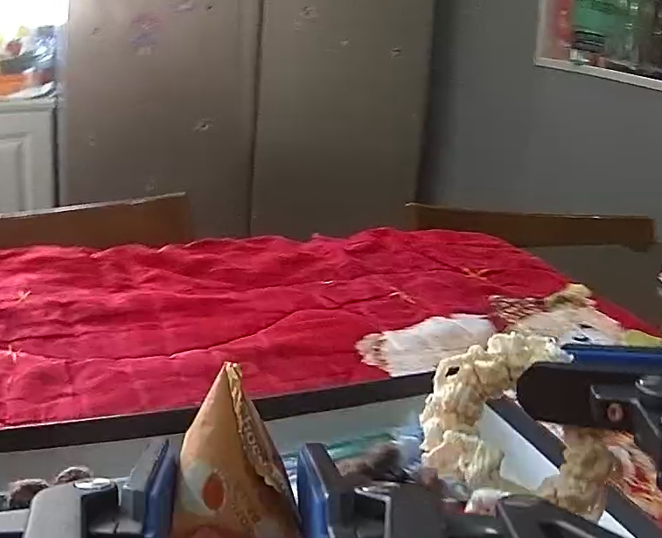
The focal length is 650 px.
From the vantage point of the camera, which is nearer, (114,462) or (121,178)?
(114,462)

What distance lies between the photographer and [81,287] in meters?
0.549

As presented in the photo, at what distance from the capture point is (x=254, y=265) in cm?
64.3

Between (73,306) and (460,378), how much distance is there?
1.297 feet

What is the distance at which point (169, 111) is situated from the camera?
1.413m

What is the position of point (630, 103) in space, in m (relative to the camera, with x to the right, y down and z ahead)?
(0.605, -0.328, 1.175)

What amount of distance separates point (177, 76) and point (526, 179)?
82.9 cm

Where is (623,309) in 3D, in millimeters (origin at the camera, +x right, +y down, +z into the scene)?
(306, 38, 630)

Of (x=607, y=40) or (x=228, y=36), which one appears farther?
(x=228, y=36)

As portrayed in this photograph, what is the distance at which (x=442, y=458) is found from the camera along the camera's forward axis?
0.671 feet

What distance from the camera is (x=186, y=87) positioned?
1.409 metres

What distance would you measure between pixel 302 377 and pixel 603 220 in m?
0.755

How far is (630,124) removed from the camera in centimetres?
118.3

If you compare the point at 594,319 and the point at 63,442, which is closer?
the point at 63,442

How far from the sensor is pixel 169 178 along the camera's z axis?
1462 millimetres

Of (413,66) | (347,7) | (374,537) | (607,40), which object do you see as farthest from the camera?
(413,66)

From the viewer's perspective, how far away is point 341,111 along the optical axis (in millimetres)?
1584

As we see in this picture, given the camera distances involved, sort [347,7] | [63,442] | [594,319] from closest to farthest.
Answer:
[63,442]
[594,319]
[347,7]

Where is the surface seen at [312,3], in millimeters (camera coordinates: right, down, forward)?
(-29, -631, 1461)

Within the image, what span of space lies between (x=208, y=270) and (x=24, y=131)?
126.2cm

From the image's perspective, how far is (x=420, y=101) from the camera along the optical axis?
1674 millimetres

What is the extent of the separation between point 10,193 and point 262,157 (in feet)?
2.360

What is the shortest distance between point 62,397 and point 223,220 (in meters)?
1.167
